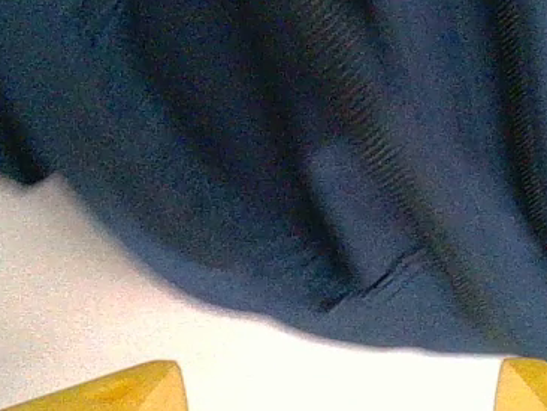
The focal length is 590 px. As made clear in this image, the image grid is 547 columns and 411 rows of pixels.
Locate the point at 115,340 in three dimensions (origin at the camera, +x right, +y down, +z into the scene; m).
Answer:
(-0.037, 0.032, 0.146)

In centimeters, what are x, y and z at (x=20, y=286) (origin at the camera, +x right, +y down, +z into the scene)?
(-5.4, 1.7, 13.3)

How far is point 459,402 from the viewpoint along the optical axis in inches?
8.70

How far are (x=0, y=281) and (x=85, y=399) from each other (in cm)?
6.0

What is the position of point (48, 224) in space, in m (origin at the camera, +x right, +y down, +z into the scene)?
(-0.049, 0.004, 0.135)

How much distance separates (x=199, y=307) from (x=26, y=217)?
49 mm

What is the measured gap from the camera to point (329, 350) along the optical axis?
0.183m

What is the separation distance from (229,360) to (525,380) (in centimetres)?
9.8

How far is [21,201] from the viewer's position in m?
0.132

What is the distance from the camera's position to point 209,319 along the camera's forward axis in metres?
0.160

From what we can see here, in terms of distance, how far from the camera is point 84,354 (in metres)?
0.142

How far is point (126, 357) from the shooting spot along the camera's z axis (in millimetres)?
148

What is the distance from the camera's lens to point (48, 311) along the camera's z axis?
137 millimetres

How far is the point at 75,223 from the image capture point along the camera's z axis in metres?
0.139

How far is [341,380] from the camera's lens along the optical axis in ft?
0.613
